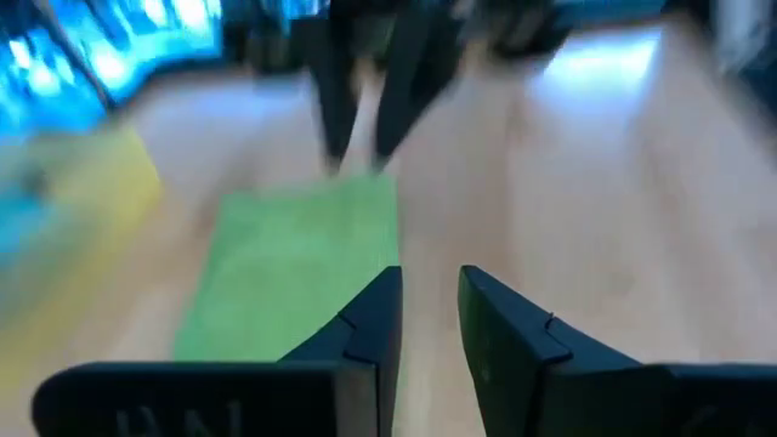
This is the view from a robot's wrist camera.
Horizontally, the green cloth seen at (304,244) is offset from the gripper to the left.
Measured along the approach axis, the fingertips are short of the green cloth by 20 cm.
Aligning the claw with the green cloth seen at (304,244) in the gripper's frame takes 8 cm left and 7 cm down.
